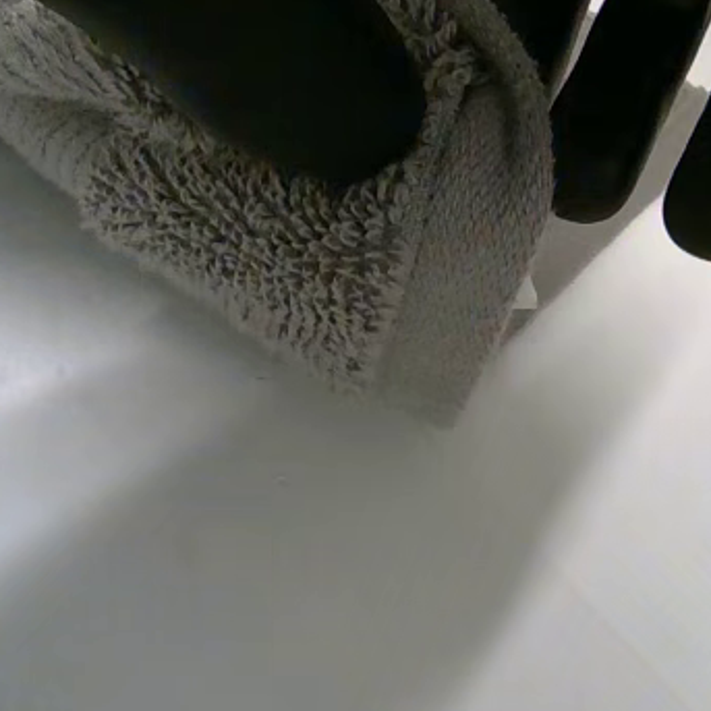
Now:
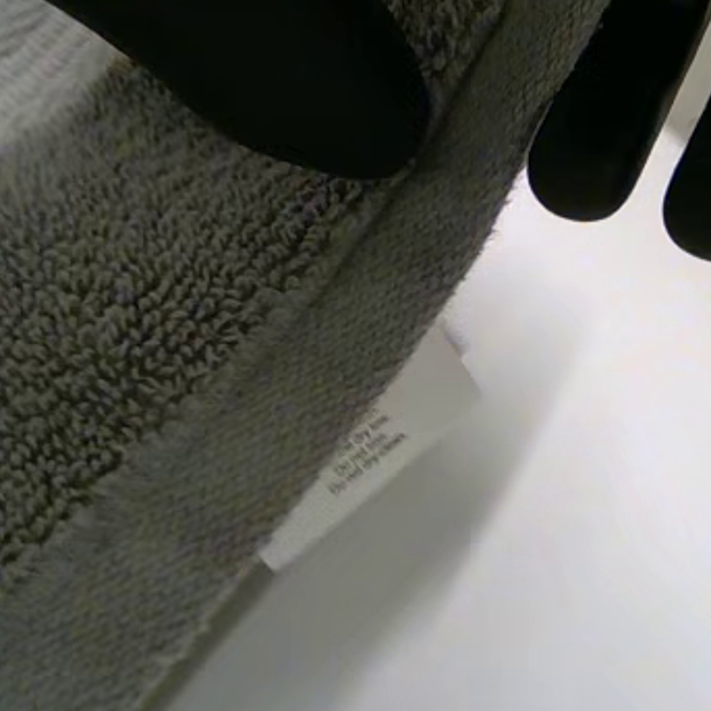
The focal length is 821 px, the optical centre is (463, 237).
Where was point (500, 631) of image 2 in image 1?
out of view
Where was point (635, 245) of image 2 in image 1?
out of view
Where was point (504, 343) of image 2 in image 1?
out of view
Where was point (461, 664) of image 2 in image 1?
out of view
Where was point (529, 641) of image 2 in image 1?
out of view
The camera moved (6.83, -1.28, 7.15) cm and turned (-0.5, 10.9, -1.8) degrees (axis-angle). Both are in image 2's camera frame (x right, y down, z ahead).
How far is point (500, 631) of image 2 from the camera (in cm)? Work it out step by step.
Match in image 1: out of view, so can't triangulate
Estimated depth ≈ 19.2 cm
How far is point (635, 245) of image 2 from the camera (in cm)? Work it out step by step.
Match in image 1: out of view, so can't triangulate
Estimated depth ≈ 39.1 cm
